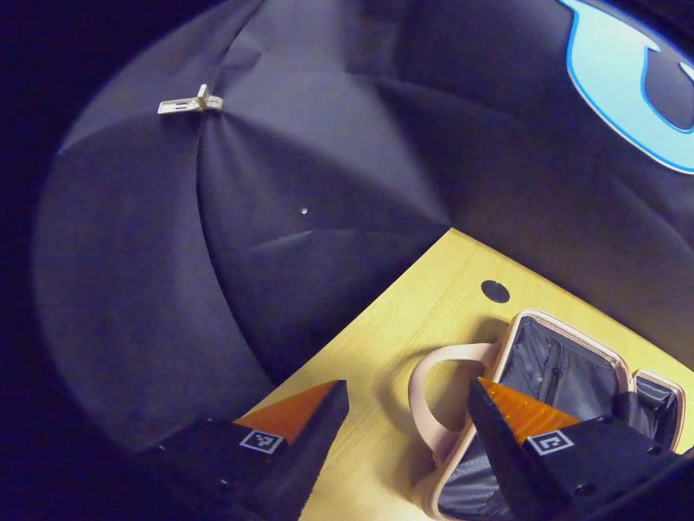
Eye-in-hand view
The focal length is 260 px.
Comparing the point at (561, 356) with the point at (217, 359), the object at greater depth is the point at (217, 359).
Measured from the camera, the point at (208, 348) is 415 mm away.
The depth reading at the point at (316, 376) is 240 mm.
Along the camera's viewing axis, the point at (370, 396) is 224 mm out.
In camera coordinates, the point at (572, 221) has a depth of 282 mm.
